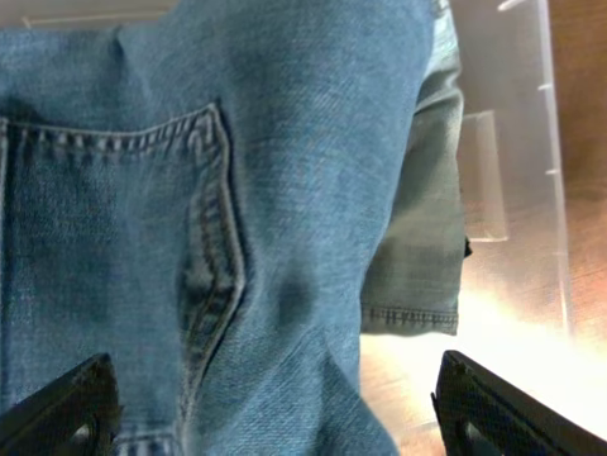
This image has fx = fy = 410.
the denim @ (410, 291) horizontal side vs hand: right
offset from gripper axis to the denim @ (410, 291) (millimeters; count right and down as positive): (91, 94)
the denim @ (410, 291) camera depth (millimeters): 287
